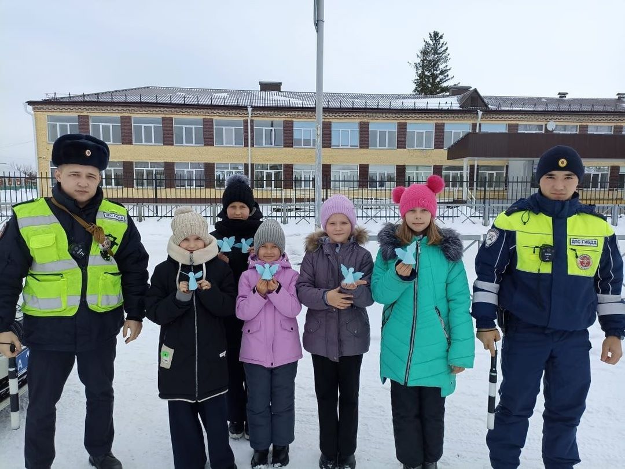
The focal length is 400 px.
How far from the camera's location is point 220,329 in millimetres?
2449

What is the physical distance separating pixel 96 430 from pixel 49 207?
141cm

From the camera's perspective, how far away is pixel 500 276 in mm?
2424

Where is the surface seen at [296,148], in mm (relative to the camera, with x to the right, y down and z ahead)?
(-1064, -5728, 26641)

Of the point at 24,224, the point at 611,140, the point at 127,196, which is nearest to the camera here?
the point at 24,224

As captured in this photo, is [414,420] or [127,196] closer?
[414,420]

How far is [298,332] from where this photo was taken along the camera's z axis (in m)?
2.60

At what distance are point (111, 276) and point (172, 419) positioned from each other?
3.04ft

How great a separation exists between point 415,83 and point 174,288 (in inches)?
1805

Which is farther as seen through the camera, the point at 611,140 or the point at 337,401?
the point at 611,140

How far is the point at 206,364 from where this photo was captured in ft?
7.68

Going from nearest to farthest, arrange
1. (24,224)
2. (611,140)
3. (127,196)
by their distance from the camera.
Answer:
(24,224) < (611,140) < (127,196)

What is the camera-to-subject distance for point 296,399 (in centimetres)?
331

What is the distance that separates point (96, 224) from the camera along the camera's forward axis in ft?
7.92

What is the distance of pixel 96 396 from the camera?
2473 mm

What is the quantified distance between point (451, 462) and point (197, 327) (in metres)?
1.85

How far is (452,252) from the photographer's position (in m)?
2.36

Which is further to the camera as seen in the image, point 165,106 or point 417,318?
point 165,106

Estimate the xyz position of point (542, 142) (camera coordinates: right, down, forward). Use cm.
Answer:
(1169, -467, 2023)

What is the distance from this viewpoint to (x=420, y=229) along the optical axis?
2441 mm

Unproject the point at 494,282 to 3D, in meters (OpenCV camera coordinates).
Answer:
(1.09, 0.29, 2.38)

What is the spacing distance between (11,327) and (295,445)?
75.7 inches

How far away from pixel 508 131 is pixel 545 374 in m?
28.7
